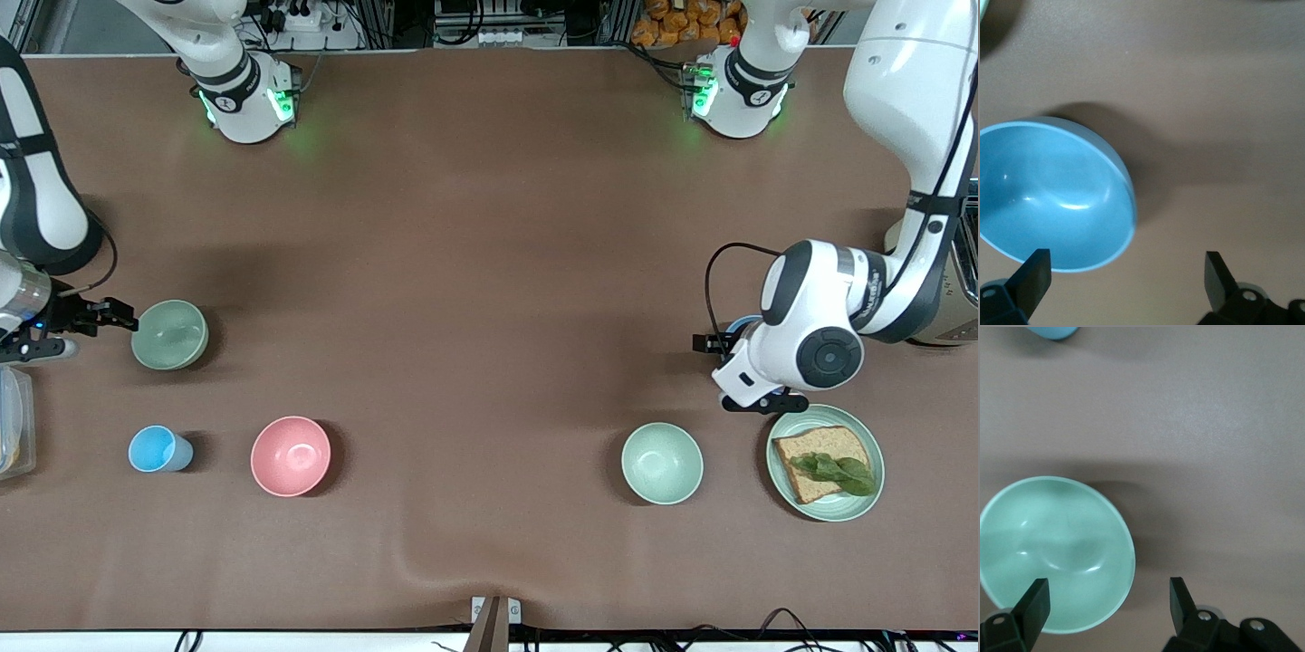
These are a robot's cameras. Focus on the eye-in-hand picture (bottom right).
Operator: How far from the camera would you say point (1064, 390) is? Roughly is fine.
Robot: 0.24 m
Operator: Checking: how far is the green bowl near (1054, 550) from my camera right now? Roughly is fine.
Robot: 0.26 m
Operator: How far off is point (1303, 368) from the green bowl near (1054, 550)? Roughly is fine.
Robot: 0.28 m
Operator: From where this photo was taken, how far away is point (1220, 492)? Roughly is fine.
Robot: 0.25 m
Operator: I'd like to know the distance between point (1149, 390) and point (1220, 492). Roughly is fine.
Robot: 0.11 m
Operator: What's the camera depth reading for point (1064, 363)? Roughly is fine.
Robot: 0.23 m
Operator: What's the as-the-crow-flies distance from point (1190, 459) to point (1219, 436)? Roughly is fine.
Robot: 0.03 m
